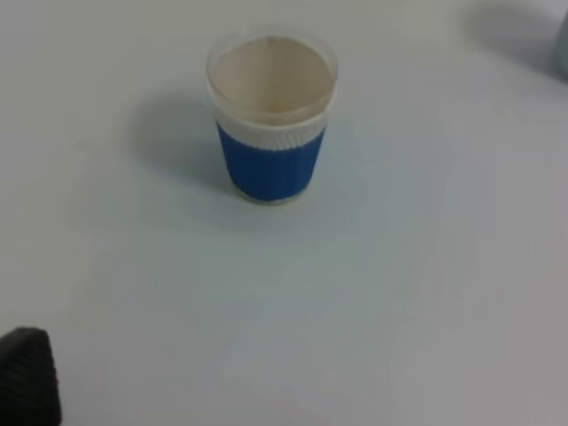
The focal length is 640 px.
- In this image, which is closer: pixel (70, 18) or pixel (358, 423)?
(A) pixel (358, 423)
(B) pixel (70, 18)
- A
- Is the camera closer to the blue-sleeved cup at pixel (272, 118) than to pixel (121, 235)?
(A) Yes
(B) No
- A
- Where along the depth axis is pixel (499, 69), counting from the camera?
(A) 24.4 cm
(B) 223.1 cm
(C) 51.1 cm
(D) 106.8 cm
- C
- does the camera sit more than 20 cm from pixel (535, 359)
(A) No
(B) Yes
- B
